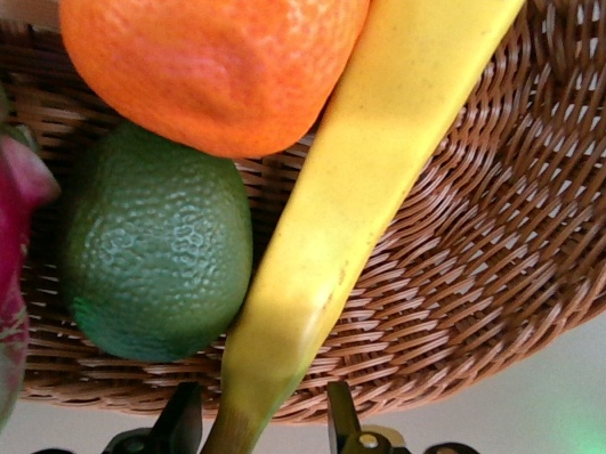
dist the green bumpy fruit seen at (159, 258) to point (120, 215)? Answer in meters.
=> 0.016 meters.
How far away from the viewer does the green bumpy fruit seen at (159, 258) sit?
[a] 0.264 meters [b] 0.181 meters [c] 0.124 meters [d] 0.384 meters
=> [c] 0.124 meters
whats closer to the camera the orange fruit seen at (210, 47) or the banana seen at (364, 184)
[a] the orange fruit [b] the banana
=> [a] the orange fruit
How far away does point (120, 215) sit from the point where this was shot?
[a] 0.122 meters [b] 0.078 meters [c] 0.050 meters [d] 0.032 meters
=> [a] 0.122 meters
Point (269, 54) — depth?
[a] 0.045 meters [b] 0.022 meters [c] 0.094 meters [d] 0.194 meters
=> [c] 0.094 meters
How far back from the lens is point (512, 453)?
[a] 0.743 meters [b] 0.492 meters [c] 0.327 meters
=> [c] 0.327 meters
